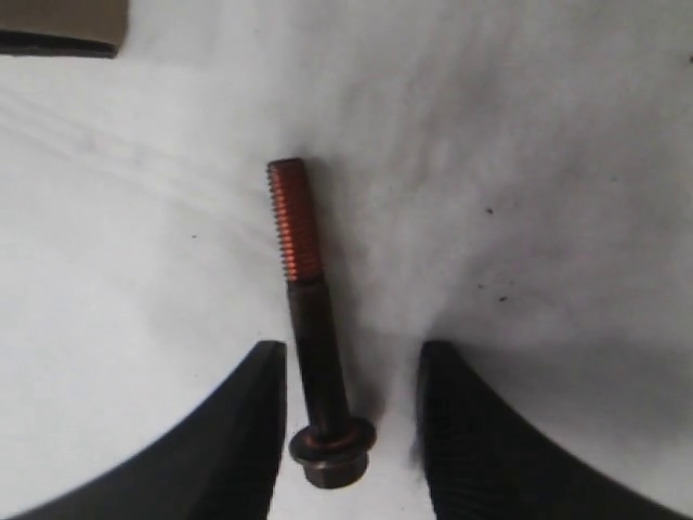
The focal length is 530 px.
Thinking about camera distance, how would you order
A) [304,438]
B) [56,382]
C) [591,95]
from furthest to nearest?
[56,382] > [304,438] > [591,95]

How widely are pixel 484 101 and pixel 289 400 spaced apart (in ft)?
0.273

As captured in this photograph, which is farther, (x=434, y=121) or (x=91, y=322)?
(x=91, y=322)

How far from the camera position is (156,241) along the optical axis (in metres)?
0.137

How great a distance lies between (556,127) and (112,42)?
96 millimetres

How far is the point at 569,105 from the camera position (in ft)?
0.303

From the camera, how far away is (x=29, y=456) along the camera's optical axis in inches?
7.23

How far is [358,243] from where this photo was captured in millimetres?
114

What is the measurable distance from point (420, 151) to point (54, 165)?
0.331 ft

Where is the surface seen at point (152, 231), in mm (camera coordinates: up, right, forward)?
(1, -50, 137)

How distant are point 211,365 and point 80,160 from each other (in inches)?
2.49

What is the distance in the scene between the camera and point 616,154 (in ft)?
0.300

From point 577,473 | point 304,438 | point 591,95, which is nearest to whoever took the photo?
point 577,473

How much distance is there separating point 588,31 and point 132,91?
99mm

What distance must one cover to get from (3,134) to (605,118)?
5.92 inches

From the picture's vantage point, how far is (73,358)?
162 millimetres

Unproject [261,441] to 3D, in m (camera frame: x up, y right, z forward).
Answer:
(-0.035, -0.015, 0.093)

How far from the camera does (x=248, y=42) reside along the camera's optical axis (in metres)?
0.113

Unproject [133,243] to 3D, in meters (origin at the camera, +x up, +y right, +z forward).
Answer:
(-0.002, -0.056, 0.140)

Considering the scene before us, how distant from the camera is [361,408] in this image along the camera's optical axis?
0.407 feet

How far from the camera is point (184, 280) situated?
13.7 centimetres

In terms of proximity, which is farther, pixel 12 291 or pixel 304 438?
pixel 12 291
